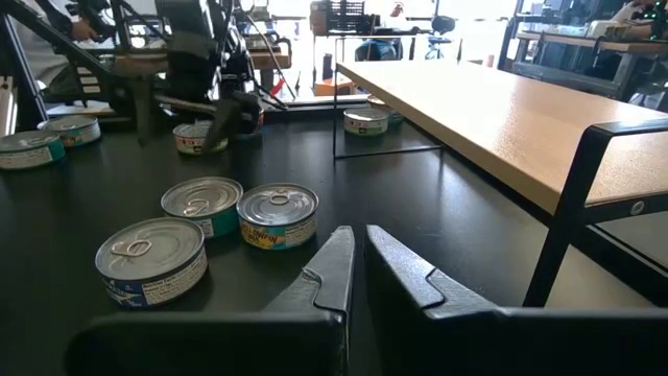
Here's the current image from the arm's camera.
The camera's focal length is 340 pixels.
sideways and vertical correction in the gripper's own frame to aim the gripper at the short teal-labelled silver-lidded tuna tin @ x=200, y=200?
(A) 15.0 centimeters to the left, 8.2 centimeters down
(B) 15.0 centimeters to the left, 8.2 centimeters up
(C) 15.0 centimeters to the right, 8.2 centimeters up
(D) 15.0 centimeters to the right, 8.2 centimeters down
A
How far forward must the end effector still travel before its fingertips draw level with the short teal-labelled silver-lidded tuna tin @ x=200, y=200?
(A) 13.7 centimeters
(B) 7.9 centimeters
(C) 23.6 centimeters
C
